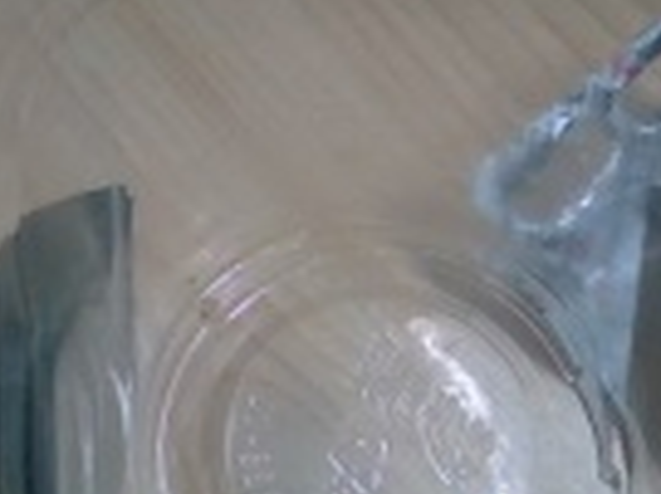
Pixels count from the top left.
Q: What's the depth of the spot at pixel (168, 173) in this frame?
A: 20.3 centimeters
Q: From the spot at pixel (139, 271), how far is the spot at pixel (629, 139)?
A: 9.0 centimeters
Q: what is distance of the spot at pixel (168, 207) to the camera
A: 20.0 centimeters
